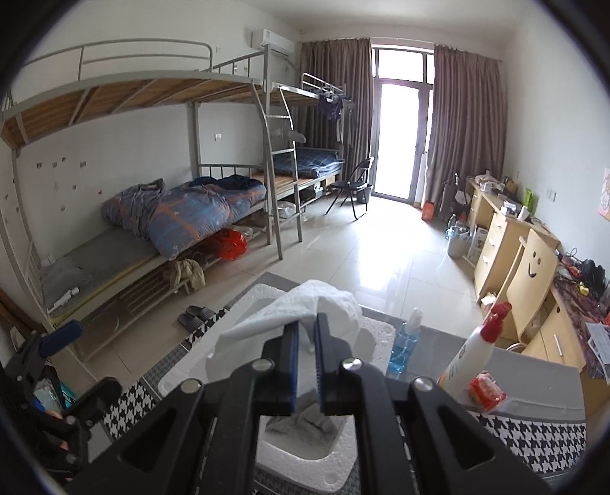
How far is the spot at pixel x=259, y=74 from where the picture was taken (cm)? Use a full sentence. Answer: The camera is separated from the spot at pixel x=259, y=74 by 244.9 cm.
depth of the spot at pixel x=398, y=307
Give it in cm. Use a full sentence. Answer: The camera is separated from the spot at pixel x=398, y=307 by 155.9 cm.
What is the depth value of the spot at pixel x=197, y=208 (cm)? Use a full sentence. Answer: Relative to the camera, the spot at pixel x=197, y=208 sits at a depth of 121.4 cm.
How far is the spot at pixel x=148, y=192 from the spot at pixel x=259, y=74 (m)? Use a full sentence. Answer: The distance separating the spot at pixel x=148, y=192 and the spot at pixel x=259, y=74 is roughly 2.299 m.
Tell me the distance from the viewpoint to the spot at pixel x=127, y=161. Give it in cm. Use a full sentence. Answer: The range from the camera to the spot at pixel x=127, y=161 is 150.8 cm.
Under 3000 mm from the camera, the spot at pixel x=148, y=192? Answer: Yes.
